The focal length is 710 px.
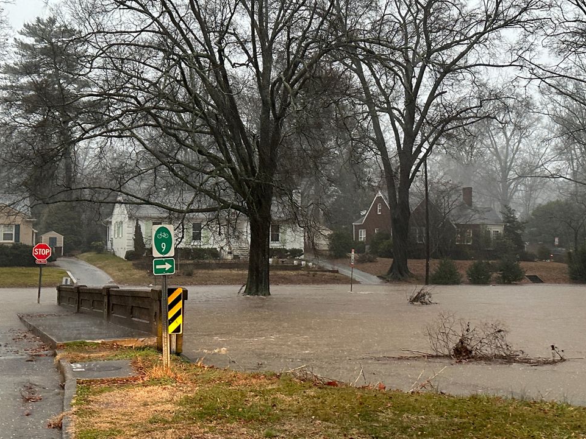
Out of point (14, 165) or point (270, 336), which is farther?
point (14, 165)

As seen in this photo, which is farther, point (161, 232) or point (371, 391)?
point (161, 232)

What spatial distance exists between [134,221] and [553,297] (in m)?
34.5

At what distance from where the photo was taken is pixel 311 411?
717 centimetres

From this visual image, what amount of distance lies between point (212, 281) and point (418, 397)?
37.2 meters

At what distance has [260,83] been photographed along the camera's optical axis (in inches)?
1165

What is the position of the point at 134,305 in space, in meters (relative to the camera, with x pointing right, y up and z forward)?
(-3.49, -1.91, 15.84)

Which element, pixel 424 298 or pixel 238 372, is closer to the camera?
pixel 238 372

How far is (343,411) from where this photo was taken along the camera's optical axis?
23.4 feet

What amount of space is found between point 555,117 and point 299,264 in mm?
22884

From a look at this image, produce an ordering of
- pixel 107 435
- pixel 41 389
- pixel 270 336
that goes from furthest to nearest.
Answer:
pixel 270 336
pixel 41 389
pixel 107 435

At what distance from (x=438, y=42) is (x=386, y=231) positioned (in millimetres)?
30581

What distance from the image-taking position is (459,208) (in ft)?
222

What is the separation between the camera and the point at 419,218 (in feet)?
199

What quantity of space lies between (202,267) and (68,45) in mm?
26824

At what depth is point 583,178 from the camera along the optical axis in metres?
77.6

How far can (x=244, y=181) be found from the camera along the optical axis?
2802 cm

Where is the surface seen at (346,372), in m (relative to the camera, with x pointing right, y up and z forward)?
(0.83, -2.39, 11.08)

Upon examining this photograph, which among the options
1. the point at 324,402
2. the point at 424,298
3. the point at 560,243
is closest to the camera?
the point at 324,402

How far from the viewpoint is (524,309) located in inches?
1015

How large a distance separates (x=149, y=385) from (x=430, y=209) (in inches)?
2004

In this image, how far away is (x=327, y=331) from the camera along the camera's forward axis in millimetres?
17434

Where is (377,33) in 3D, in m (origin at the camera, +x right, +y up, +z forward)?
(3.27, 7.20, 27.38)
